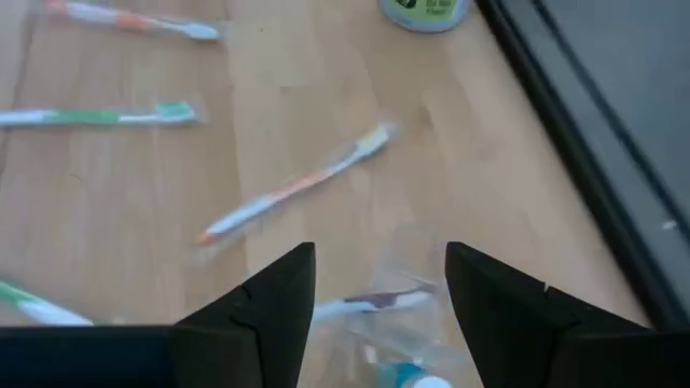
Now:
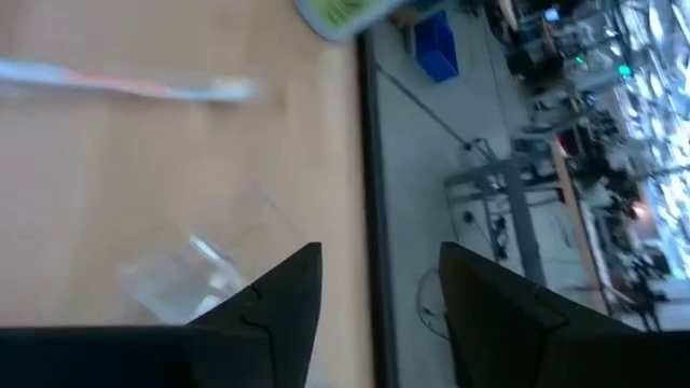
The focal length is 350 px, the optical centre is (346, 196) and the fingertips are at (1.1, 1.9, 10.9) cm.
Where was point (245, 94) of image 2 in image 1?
[387, 136]
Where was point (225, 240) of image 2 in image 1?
[420, 269]
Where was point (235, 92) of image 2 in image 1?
[378, 139]
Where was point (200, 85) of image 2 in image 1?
[348, 151]
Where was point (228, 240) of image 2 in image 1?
[422, 269]
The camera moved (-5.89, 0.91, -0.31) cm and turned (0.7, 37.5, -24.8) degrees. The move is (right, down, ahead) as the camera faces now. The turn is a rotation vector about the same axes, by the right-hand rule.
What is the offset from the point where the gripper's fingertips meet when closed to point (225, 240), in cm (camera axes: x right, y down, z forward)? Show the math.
In image 1: (420, 269)
Lens distortion: small
Corrected for the turn = (420, 269) rotated by (-0.7, -37.5, 24.8) degrees = (140, 255)
Parallax in x = 140 − 225 = -85 px
Pixels from centre = 140 − 346 = -206 px
Depth = (focal length × move right − pixels from centre × move ahead) / parallax = (350 × (-5.89) − (-206) × (-0.31)) / (-85) = (-2061.5 − 63.86) / (-85) = -2125.36 / (-85) = 25.0 cm
Right of the camera = (x − centre x) × depth / focal length = (225 − 346) × 25.0 / 350 = -8.6 cm
Down from the camera = (y − centre y) × depth / focal length = (240 − 196) × 25.0 / 350 = 3.1 cm
Offset = (right, down, depth) − fingertips = (-8.6, 3.1, 25.0) − (1.1, 1.9, 10.9) = (-9.7, 1.2, 14.1) cm
Between the fingers? no
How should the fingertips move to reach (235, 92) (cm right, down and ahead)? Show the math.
In image 1: (378, 139)
Lens distortion: small
Corrected for the turn = (378, 139) rotated by (-0.7, -37.5, 24.8) degrees = (160, 102)
Parallax in x = 160 − 235 = -75 px
Pixels from centre = 160 − 346 = -186 px
Depth = (focal length × move right − pixels from centre × move ahead) / parallax = (350 × (-5.89) − (-186) × (-0.31)) / (-75) = (-2061.5 − 57.66) / (-75) = -2119.16 / (-75) = 28.3 cm
Right of the camera = (x − centre x) × depth / focal length = (235 − 346) × 28.3 / 350 = -9.0 cm
Down from the camera = (y − centre y) × depth / focal length = (92 − 196) × 28.3 / 350 = -8.4 cm
Offset = (right, down, depth) − fingertips = (-9.0, -8.4, 28.3) − (1.1, 1.9, 10.9) = (-10.1, -10.3, 17.4) cm
Between the fingers? no
